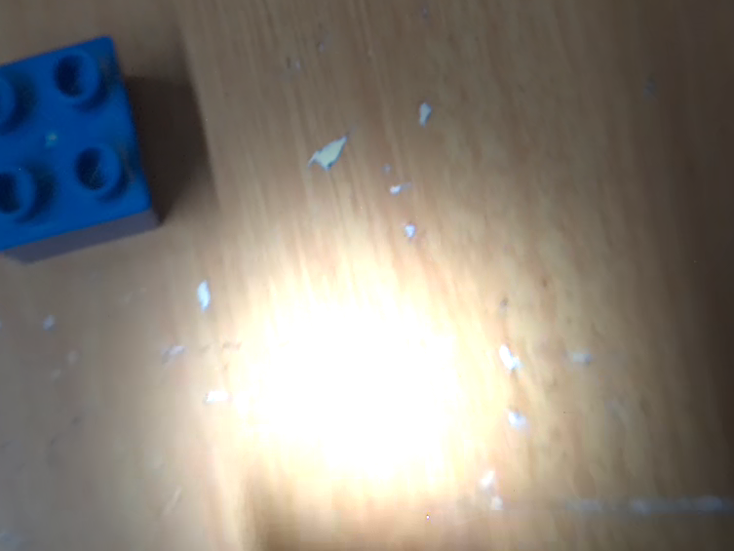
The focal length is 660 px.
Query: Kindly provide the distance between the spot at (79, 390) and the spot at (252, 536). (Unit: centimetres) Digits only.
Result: 4.5
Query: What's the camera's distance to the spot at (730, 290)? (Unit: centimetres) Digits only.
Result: 15.3
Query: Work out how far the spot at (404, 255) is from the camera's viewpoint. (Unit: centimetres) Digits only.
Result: 14.0
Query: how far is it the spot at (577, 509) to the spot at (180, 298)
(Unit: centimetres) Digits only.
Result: 8.8
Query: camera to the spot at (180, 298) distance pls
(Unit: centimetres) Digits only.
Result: 13.0
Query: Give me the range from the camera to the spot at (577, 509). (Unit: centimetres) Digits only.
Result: 14.3
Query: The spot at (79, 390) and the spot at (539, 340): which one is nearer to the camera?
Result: spot at (79, 390)
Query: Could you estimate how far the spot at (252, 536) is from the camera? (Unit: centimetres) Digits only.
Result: 12.8
